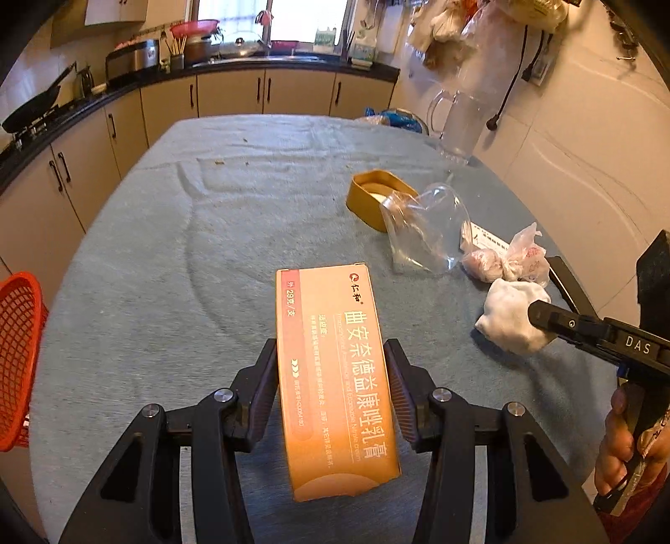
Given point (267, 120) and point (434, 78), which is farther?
point (434, 78)

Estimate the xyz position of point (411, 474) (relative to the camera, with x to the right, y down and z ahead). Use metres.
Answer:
(0.047, 0.118, 0.117)

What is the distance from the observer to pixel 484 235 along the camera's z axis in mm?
268

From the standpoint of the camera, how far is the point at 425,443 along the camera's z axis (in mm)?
63

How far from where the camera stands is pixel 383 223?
244mm

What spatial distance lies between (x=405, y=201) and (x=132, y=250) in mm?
250

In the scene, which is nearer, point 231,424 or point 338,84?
point 231,424

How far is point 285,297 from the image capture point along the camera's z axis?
4.52 inches

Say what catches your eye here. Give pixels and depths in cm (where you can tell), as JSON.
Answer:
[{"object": "blue-grey tablecloth", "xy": [168, 251], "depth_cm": 19.0}, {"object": "orange medicine box", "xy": [331, 368], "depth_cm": 9.9}, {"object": "red mesh basket", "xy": [17, 356]}, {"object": "gold oval tin", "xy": [373, 197]}, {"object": "glass pitcher", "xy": [461, 121]}, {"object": "clear plastic lid", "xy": [427, 230]}]

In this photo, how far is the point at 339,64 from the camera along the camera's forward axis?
1052 millimetres

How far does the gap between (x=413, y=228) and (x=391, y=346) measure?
134mm

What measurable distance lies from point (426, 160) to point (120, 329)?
0.498m

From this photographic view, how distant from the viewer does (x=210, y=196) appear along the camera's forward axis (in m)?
0.246

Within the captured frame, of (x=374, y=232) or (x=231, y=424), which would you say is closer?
(x=231, y=424)

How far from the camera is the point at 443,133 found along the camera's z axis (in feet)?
1.481

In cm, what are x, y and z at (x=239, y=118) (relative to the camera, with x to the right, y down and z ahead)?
(-18.9, -32.1, 41.8)

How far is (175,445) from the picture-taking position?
61 mm

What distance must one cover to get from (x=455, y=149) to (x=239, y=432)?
0.583 m
